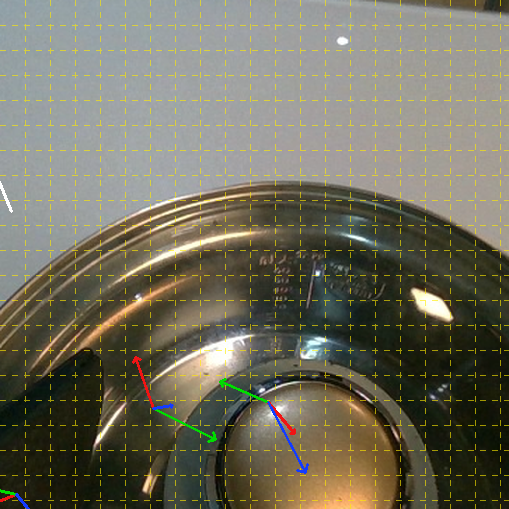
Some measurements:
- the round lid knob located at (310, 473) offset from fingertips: 0.00 m left, 0.02 m down, 0.00 m back
